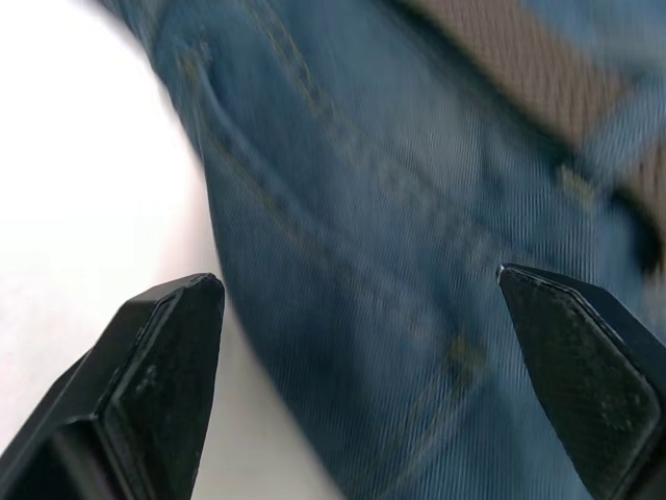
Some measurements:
Operator: Please determine whether the spot at pixel 509,188 is closer to the camera than the spot at pixel 158,390. Answer yes or no.
Robot: no
Operator: Depth-wise, which is further back, the spot at pixel 437,204 or the spot at pixel 610,424?
Robot: That would be the spot at pixel 437,204.
Operator: Is the camera closer to the spot at pixel 519,246 than to the spot at pixel 145,421? Answer yes or no.
Robot: no
Operator: What's the camera's distance to the spot at pixel 105,333 (centimeters)?
Robot: Somewhere near 6.9 centimetres.
